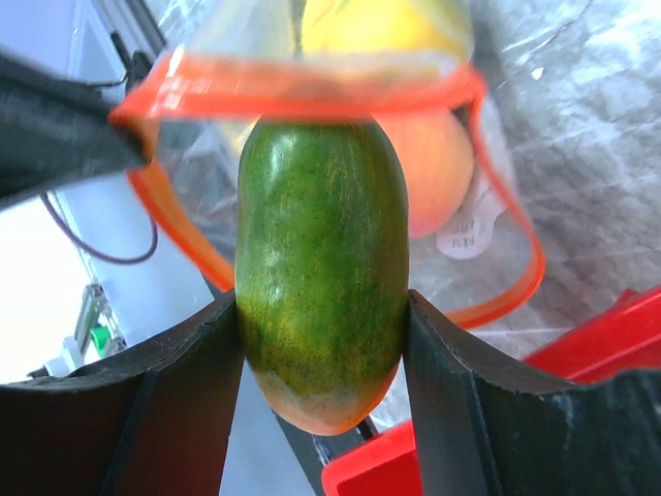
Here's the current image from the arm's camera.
Prompt: How much depth separates point x=244, y=190 from point x=558, y=52, in millimetres?
Response: 87 mm

Prompt: Which of the two, point x=243, y=438 or point x=440, y=445, is further from the camera?
Response: point x=243, y=438

Prompt: Would point x=158, y=475 be farther from the viewpoint than point x=365, y=344? Answer yes or no.
Response: no

